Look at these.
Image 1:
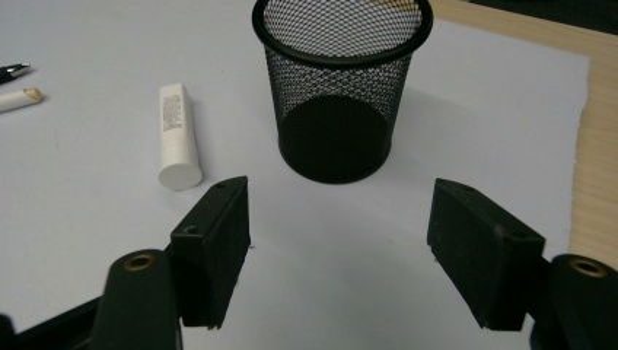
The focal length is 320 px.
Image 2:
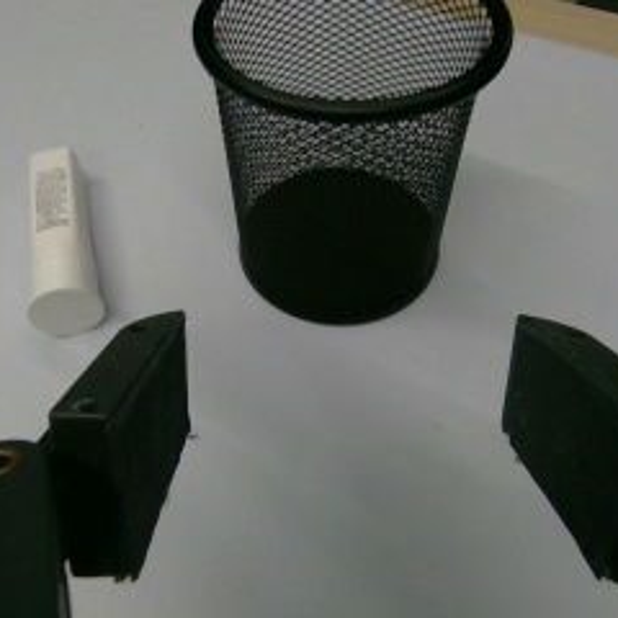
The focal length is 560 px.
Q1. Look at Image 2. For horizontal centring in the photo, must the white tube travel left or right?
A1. Right

